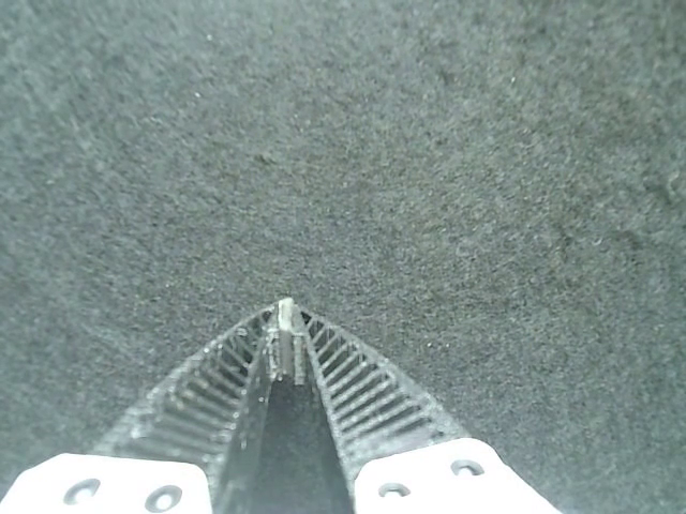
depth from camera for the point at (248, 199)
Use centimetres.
14.4 cm, roughly.
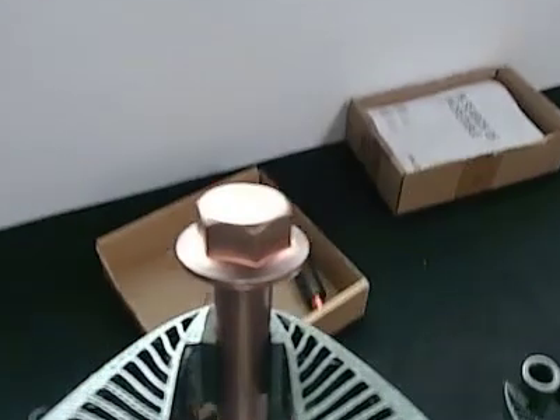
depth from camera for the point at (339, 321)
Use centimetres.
54.0 cm, roughly.
